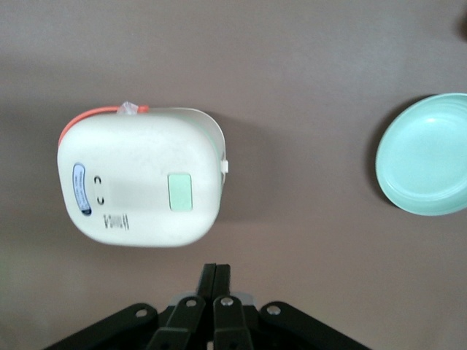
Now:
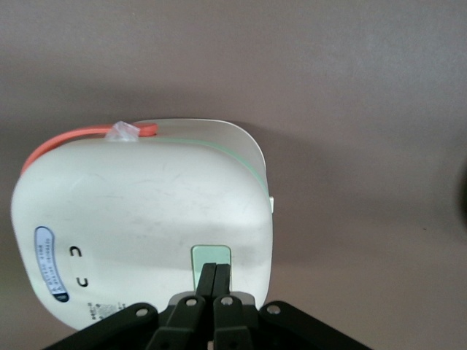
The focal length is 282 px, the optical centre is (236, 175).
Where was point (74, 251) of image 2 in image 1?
[97, 179]
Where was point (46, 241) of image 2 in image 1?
[80, 173]
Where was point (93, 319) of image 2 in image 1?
[106, 228]
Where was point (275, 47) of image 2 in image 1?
[231, 59]
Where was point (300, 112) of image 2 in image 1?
[251, 105]
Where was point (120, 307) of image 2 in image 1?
[123, 218]
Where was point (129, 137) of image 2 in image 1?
[131, 111]
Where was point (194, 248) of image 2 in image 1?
[169, 176]
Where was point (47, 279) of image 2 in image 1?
[78, 200]
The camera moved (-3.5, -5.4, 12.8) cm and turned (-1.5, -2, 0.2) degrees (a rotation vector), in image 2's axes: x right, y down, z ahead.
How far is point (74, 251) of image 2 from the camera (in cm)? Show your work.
Match in image 1: (97, 179)
Lens distortion: small
Without the rotation = (97, 179) rotated by (1.5, 2, -0.2) degrees = (109, 172)
Shift in y = 172 - 251 = -79 px
Pixels from centre = 172 - 175 = -3 px
Depth = (focal length * move down - pixels from centre * move ahead) / shift = (282 * (-5.4) - (-3) * 12.8) / (-79) = (-1522.8 - (-38.4)) / (-79) = -1484.4 / (-79) = 18.8 cm
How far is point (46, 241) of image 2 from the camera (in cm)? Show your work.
Match in image 1: (80, 173)
Lens distortion: small
Without the rotation = (80, 173) rotated by (1.5, 2, -0.2) degrees = (93, 166)
Shift in y = 166 - 241 = -75 px
Pixels from centre = 166 - 175 = -9 px
Depth = (focal length * move down - pixels from centre * move ahead) / shift = (282 * (-5.4) - (-9) * 12.8) / (-75) = (-1522.8 - (-115.2)) / (-75) = -1407.6 / (-75) = 18.8 cm
